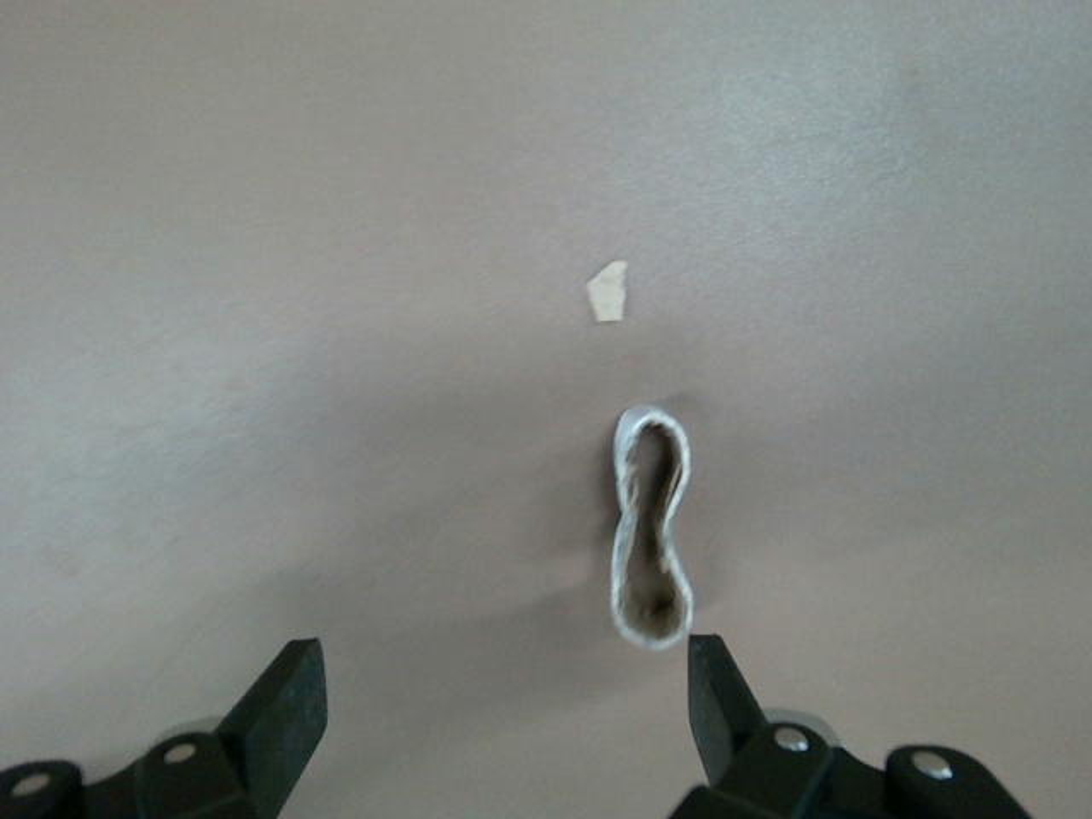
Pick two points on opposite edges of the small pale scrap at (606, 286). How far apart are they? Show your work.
Actual span ≈ 1.6 cm
Opposite edges: (606, 267), (606, 321)
Span in pixels = 321 - 267 = 54 px
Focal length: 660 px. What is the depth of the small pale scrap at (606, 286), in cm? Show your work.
Depth = focal length * actual span / span in pixels = 660 * 1.6 / 54 = 19.6 cm
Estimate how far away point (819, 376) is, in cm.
19.7
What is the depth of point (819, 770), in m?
0.10
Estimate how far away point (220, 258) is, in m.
0.20
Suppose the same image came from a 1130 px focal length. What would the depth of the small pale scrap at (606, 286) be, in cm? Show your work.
Depth = focal length * actual span / span in pixels = 1130 * 1.6 / 54 = 33.5 cm
